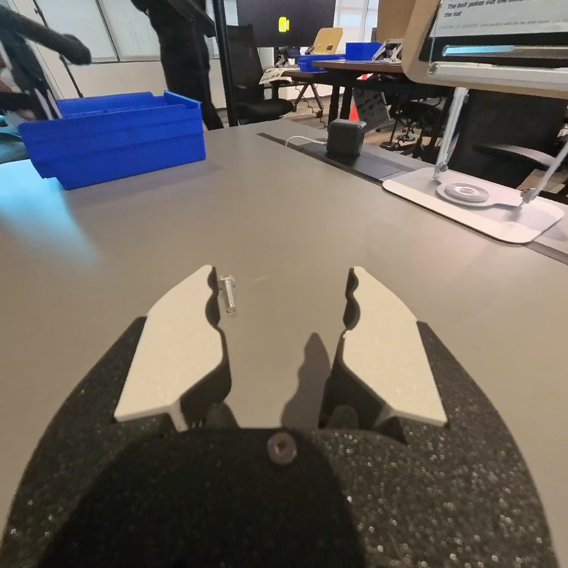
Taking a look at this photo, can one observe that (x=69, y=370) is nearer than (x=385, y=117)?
Yes

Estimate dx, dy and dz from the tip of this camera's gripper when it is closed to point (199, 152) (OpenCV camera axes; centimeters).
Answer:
(-18.1, -27.3, 36.7)

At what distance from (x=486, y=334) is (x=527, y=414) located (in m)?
0.064

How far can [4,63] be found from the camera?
1.128ft

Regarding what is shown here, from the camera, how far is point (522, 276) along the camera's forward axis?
0.857 feet

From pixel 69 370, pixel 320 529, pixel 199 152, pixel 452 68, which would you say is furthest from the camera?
pixel 199 152

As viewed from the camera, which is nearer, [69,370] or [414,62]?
[69,370]

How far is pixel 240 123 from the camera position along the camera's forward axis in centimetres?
244.8

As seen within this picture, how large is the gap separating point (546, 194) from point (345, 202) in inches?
47.69

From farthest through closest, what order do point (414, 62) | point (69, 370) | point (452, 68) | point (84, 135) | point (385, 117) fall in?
1. point (385, 117)
2. point (84, 135)
3. point (414, 62)
4. point (452, 68)
5. point (69, 370)

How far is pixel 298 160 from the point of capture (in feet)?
1.719

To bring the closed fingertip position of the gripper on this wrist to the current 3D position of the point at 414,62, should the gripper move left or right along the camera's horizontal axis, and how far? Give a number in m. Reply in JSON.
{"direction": "right", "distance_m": 0.189}

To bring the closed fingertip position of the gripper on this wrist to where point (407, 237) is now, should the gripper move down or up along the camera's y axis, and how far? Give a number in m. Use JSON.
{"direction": "up", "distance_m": 0.052}

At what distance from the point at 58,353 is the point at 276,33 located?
4.894m

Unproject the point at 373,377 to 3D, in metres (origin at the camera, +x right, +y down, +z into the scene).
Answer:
(0.026, 0.027, 0.068)

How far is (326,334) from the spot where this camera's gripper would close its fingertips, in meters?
0.094

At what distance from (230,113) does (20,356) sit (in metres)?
1.393

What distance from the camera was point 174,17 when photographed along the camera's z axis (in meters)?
1.506

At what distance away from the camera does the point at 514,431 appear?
157 millimetres

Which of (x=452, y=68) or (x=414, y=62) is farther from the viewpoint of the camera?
(x=414, y=62)

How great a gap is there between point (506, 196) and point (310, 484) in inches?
20.46

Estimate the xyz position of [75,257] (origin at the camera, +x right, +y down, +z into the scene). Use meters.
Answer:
(-0.252, -0.032, 0.289)

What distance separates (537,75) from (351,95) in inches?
96.87

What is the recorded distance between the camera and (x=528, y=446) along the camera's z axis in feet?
0.496

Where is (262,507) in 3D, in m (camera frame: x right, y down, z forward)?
(-0.004, 0.039, 0.041)

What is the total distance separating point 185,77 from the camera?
1.692 meters

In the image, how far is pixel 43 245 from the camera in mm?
307
